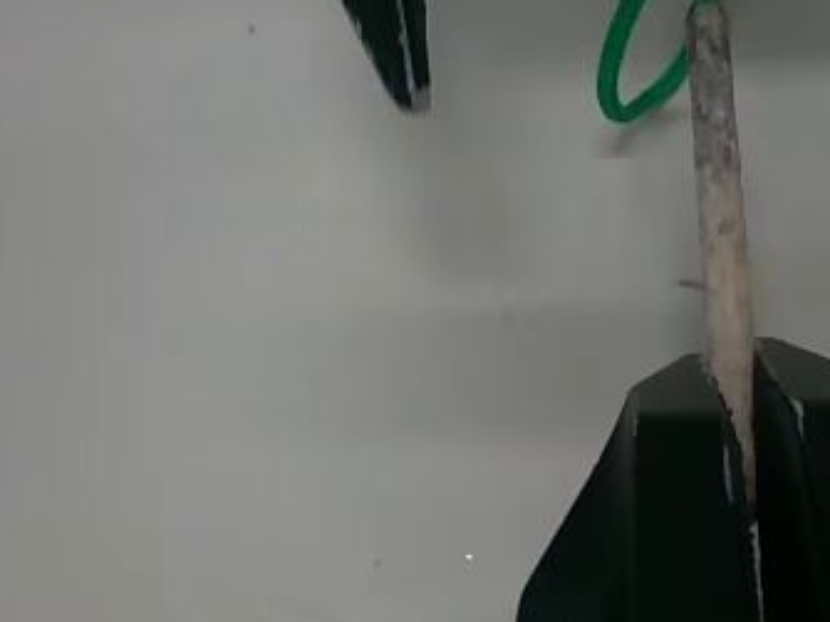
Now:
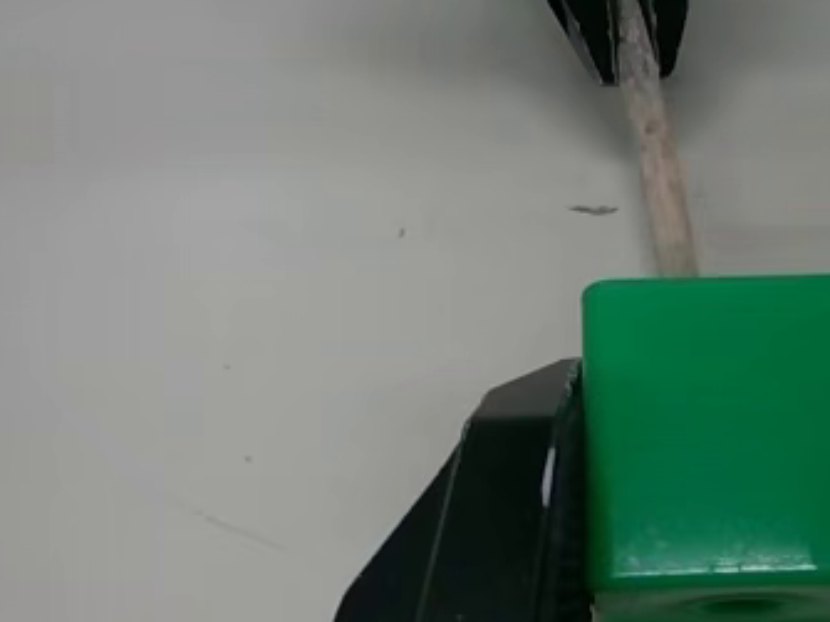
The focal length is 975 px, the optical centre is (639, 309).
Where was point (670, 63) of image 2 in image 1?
moved
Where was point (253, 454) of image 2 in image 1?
[329, 540]
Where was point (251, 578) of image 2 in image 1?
out of view
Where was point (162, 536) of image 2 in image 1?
out of view
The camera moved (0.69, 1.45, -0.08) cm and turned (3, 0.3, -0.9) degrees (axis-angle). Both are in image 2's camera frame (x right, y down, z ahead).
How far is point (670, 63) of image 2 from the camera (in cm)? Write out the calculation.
Match in image 1: it moved, so can't triangulate
Estimated depth ≈ 11.5 cm
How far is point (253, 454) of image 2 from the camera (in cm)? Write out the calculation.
Match in image 1: (329, 540)
Lens distortion: small
Without the rotation = (329, 540) rotated by (-3, -0.3, 0.9) degrees = (315, 590)
Shift in y = 590 - 454 = 136 px
Pixels from centre = 590 - 309 = 281 px
Depth = (focal length * move down - pixels from centre * move ahead) / shift = (975 * 1.45 - 281 * (-0.08)) / 136 = (1413.75 - (-22.48)) / 136 = 1436.23 / 136 = 10.6 cm
